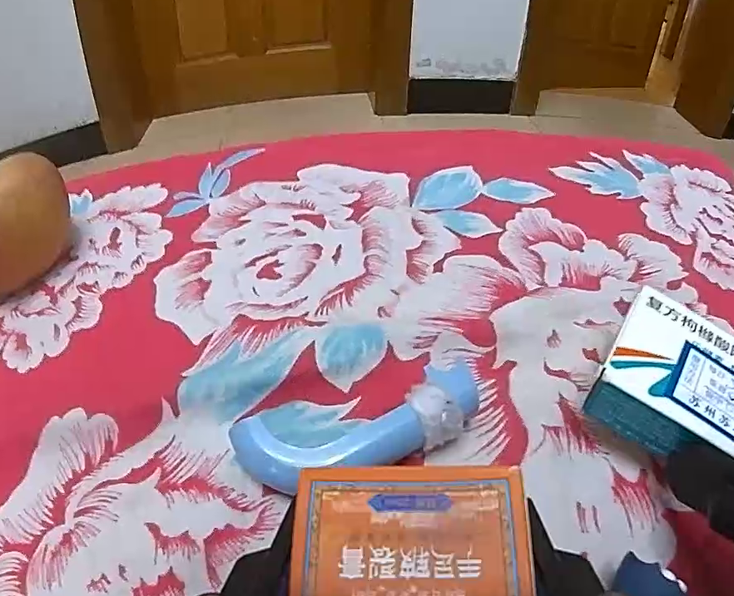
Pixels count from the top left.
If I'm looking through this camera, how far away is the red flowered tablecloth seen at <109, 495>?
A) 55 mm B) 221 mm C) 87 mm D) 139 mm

D) 139 mm

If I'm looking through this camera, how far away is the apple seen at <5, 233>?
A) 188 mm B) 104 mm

A) 188 mm

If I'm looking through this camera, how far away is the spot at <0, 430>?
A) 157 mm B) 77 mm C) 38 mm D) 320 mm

A) 157 mm

